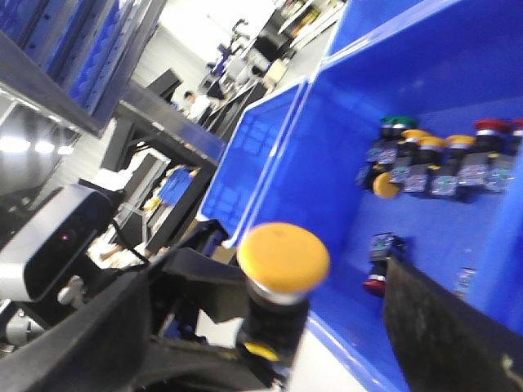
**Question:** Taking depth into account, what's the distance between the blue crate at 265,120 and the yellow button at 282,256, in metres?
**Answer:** 0.912

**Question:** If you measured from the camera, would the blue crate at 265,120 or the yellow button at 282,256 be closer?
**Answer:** yellow button

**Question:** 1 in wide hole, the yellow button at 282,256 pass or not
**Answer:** No.

